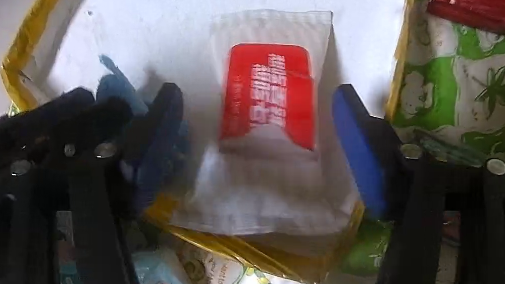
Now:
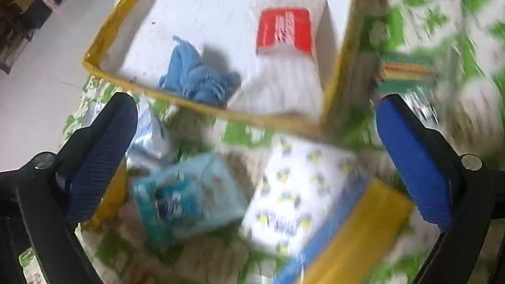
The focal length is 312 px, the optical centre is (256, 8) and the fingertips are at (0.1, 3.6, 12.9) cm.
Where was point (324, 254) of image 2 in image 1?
out of view
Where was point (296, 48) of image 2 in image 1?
[287, 136]
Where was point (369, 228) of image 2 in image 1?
out of view
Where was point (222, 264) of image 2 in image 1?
out of view
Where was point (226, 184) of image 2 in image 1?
out of view
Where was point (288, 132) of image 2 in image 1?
[267, 269]
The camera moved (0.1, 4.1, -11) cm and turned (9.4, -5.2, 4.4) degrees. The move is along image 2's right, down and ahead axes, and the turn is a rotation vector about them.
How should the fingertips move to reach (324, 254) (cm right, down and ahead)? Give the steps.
Same point in image 1: out of view, so can't triangulate
Depth by eye ≈ 11.9 cm
Right of the camera ≈ 3.5 cm
Down from the camera ≈ 12.6 cm
Offset = (right, down, depth) - fingertips = (3.5, 12.6, 11.9) - (0.1, 3.6, 12.9) = (3.4, 9.0, -1.0) cm
Would closing now pinch that exact spot? no
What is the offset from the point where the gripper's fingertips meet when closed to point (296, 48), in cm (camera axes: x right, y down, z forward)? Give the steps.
Same point in image 1: (287, 136)
Lens distortion: small
Corrected for the turn = (287, 136) rotated by (-9.4, 5.2, -4.4) degrees = (333, 199)
Parallax in y = 199 - 48 = 151 px
Pixels from centre = 199 - 8 = 191 px
Depth = (focal length × move down - pixels from centre × move ahead) / parallax = (312 × 4.1 - 191 × (-11)) / 151 = (1279.2 - (-2101)) / 151 = 3380.2 / 151 = 22.4 cm
Right of the camera = (x - centre x) × depth / focal length = (296 - 256) × 22.4 / 312 = 2.9 cm
Down from the camera = (y - centre y) × depth / focal length = (48 - 8) × 22.4 / 312 = 2.9 cm
Offset = (right, down, depth) - fingertips = (2.9, 2.9, 22.4) - (0.1, 3.6, 12.9) = (2.8, -0.7, 9.5) cm
Would closing now pinch that exact spot? no
